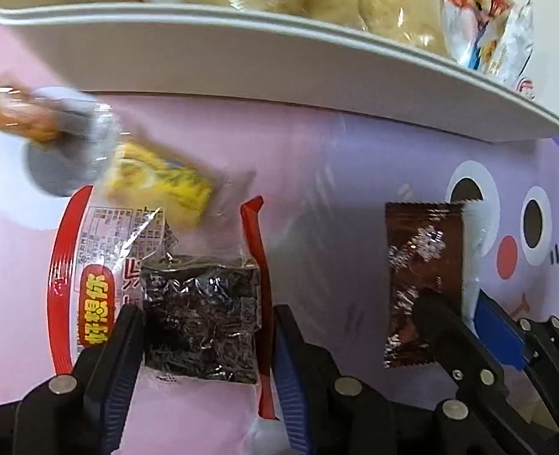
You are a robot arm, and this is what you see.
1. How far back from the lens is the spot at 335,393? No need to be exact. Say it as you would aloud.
Seven centimetres
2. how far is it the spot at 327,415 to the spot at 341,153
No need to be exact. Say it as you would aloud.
Fourteen centimetres
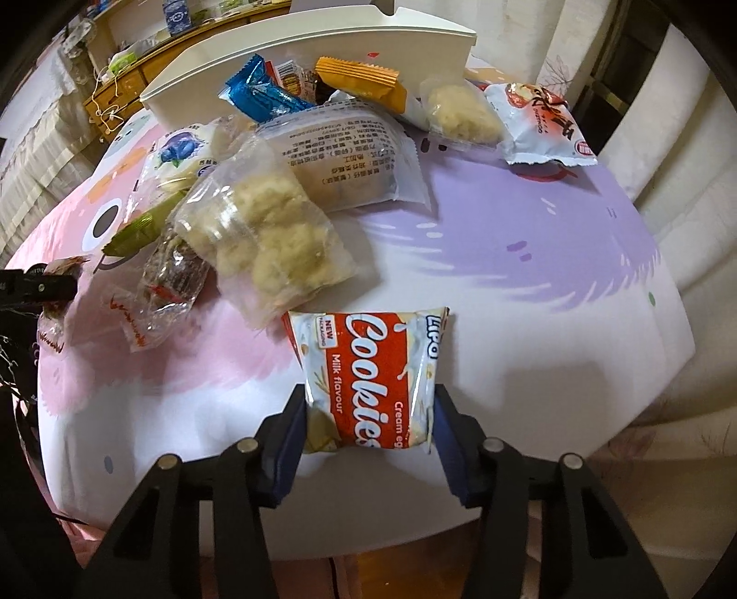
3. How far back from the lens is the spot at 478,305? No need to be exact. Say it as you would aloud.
Fifteen centimetres
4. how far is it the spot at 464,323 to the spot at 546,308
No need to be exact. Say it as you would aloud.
Six centimetres
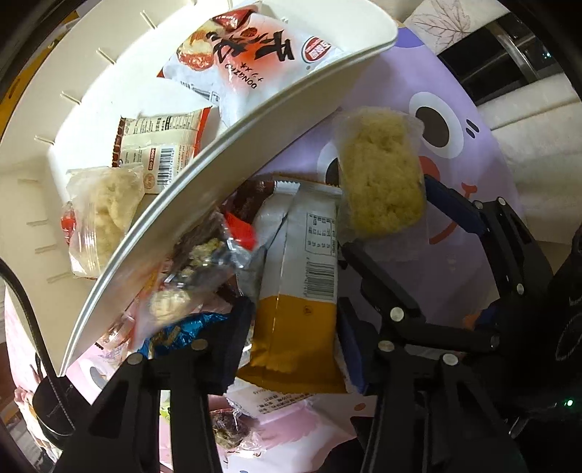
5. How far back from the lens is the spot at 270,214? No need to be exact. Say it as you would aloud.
Twelve centimetres
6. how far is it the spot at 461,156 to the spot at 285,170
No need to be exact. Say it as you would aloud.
Seventeen centimetres
